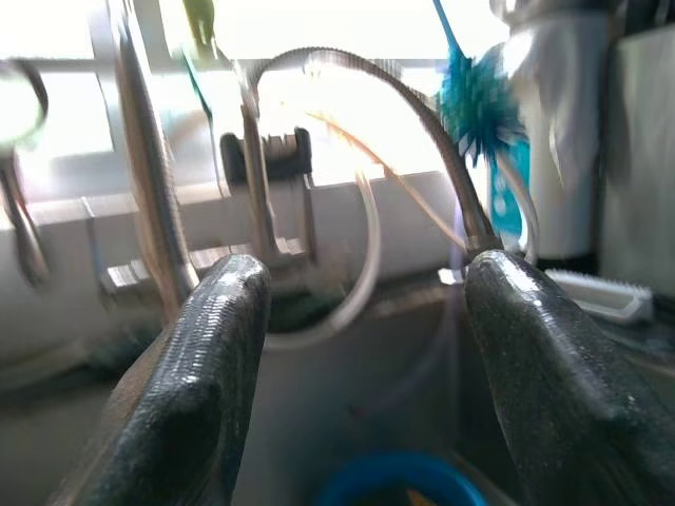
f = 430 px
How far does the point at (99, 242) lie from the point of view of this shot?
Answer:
around 0.364 metres
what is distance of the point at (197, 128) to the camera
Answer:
around 0.352 metres
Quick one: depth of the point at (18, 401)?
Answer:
around 0.318 metres
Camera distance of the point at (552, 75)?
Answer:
around 0.387 metres
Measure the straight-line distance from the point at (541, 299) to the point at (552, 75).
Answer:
around 0.392 metres
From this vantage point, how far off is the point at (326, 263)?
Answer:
around 0.427 metres
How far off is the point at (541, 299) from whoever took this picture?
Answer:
around 0.073 metres
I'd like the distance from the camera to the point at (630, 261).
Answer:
around 0.383 metres
